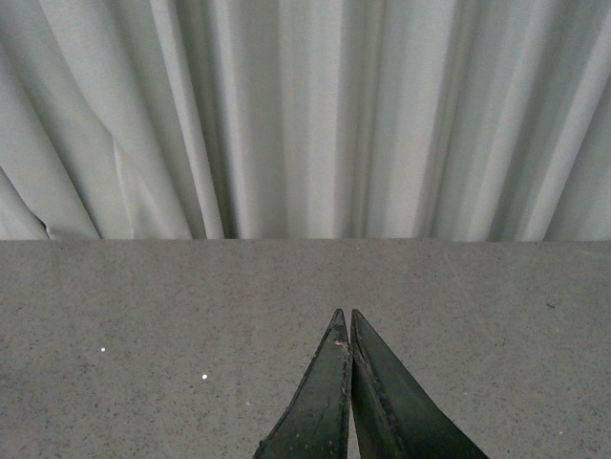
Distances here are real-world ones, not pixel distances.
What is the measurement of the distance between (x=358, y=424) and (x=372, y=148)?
56.8 centimetres

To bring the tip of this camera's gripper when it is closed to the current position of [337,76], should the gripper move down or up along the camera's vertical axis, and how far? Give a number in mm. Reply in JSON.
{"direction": "up", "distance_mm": 228}

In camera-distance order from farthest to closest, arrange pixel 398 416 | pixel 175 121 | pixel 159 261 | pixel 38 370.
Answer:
pixel 159 261 > pixel 175 121 > pixel 38 370 > pixel 398 416

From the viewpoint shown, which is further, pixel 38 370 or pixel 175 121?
pixel 175 121

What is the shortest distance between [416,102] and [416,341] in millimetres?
317

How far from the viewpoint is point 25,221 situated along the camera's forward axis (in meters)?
0.609

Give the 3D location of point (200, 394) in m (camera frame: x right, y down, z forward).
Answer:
(-0.107, 0.164, 0.386)

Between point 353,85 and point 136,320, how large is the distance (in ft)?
1.379

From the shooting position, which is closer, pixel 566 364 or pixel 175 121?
pixel 566 364

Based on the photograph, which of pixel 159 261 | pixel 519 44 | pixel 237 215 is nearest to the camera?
pixel 519 44

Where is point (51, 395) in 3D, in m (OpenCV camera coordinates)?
(-0.262, 0.166, 0.387)

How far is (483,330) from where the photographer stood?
0.459 metres

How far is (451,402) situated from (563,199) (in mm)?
446

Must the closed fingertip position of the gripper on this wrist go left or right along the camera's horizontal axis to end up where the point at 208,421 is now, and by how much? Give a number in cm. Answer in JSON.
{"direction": "left", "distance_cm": 10.1}

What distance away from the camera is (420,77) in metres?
0.503

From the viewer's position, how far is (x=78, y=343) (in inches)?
17.48

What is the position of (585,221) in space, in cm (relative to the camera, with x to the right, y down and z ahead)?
(47.5, -2.2, 63.9)

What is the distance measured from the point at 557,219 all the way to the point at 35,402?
78.1 cm

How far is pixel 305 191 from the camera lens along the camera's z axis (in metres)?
0.635

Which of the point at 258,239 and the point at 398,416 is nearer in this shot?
the point at 398,416

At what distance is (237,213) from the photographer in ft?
2.076

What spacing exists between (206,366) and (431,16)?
488mm

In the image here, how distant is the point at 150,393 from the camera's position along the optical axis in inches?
15.26

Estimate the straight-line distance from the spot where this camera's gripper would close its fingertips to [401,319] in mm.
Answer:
400

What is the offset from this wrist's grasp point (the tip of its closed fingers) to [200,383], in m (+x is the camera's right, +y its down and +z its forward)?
(-0.118, 0.135, 0.297)

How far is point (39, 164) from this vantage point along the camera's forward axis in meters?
0.534

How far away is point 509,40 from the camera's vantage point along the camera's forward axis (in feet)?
1.594
